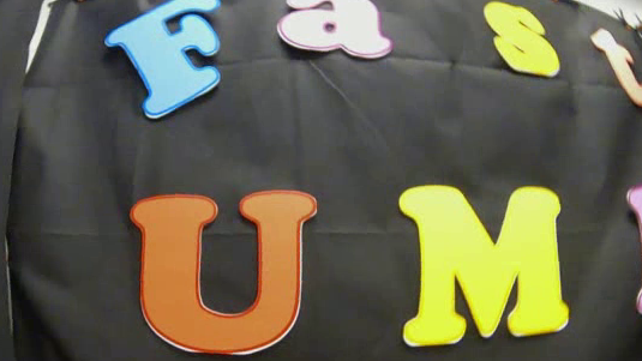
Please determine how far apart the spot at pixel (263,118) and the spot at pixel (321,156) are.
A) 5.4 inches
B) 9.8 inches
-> A
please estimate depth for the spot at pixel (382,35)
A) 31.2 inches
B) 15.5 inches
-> A
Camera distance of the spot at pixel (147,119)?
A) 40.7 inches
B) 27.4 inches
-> B
